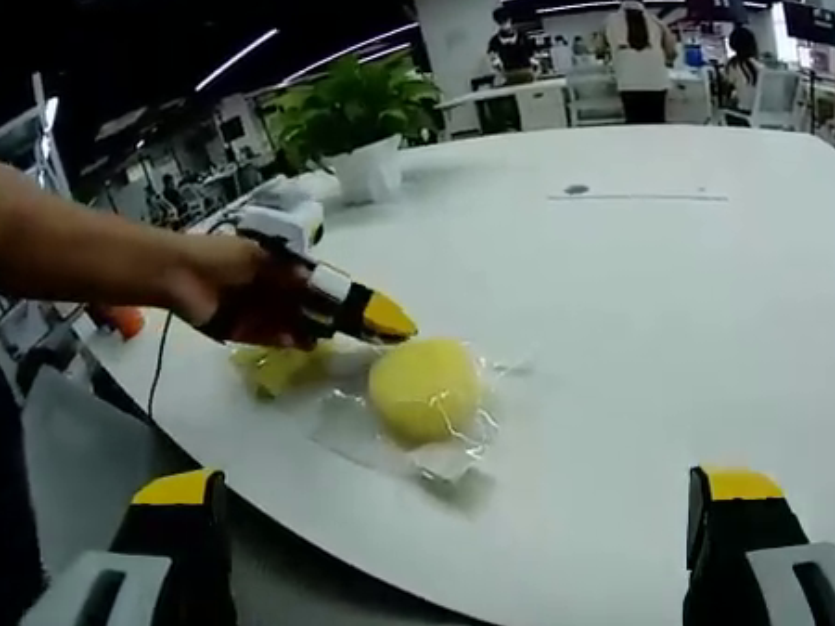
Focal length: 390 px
sensor-to-round yellow silicone block located at (423, 385) distance: 0.26 m
the round yellow silicone block located at (423, 385) physical width: 0.08 m
depth at the potted plant located at (346, 123): 0.71 m
